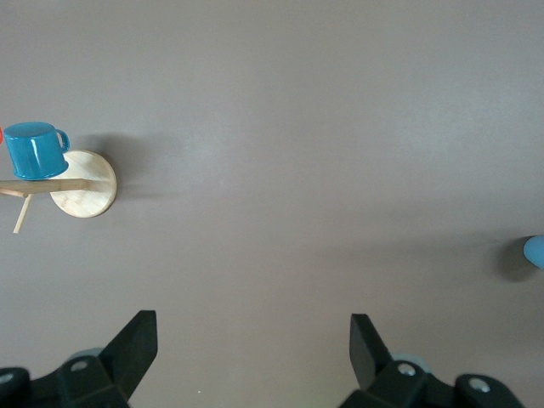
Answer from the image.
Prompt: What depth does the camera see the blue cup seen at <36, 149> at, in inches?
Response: 19 in

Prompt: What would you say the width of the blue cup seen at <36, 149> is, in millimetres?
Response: 89 mm

